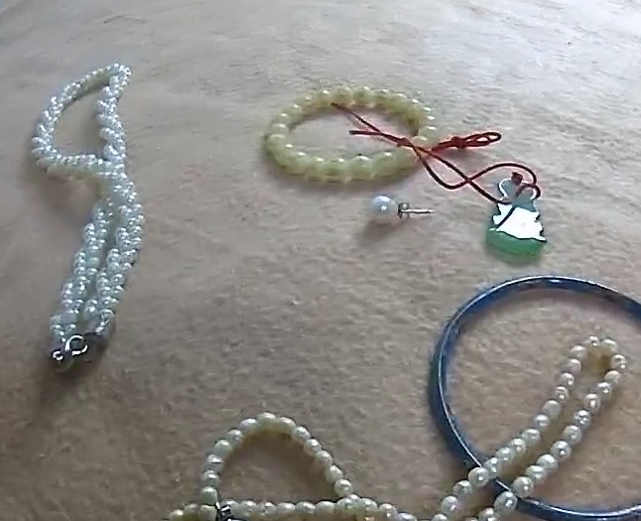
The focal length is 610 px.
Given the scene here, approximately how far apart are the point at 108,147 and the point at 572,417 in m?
0.191

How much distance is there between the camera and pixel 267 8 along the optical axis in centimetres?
31.6

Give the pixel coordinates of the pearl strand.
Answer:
(465, 482)

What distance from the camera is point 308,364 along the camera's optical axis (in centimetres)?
15.0

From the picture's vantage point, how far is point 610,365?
0.140 metres

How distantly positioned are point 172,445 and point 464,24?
0.240 meters

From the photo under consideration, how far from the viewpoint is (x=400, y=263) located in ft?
0.557

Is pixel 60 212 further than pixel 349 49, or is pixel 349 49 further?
pixel 349 49

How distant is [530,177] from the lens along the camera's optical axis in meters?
0.193

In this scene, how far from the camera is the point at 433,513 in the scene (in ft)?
0.391

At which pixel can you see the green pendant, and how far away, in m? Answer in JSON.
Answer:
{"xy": [517, 232], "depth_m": 0.172}

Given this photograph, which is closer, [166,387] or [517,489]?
[517,489]

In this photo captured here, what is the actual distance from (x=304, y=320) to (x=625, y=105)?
0.541 feet

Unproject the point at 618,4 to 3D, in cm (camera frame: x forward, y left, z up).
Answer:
(30.7, -16.2, 16.3)

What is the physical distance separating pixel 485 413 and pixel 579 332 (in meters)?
0.036

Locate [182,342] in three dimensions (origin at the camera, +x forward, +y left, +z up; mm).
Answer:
(160, 37, -21)

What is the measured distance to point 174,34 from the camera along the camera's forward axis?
309 mm

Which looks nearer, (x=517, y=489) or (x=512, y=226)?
(x=517, y=489)

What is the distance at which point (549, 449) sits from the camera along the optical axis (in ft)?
0.414
